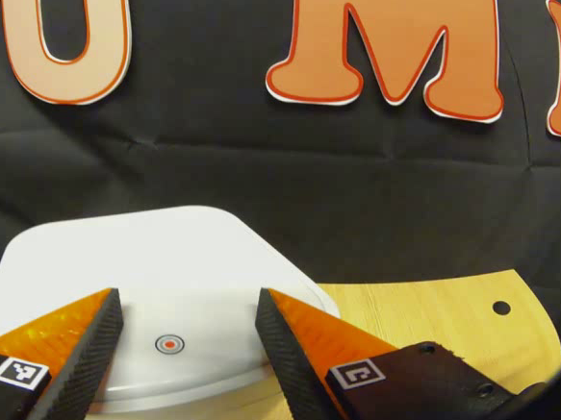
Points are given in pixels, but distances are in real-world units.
how far is it point (20, 97) to point (326, 237) about 0.57 meters
I'd like to know which is nearer the camera: point (411, 51) or point (326, 237). point (411, 51)
Could you tell me how far apart point (279, 10) and point (56, 192) really are? about 0.50 meters
Point (20, 97) is less than 0.19 meters from camera, true? Write 1 for yes and 0 for no. 0
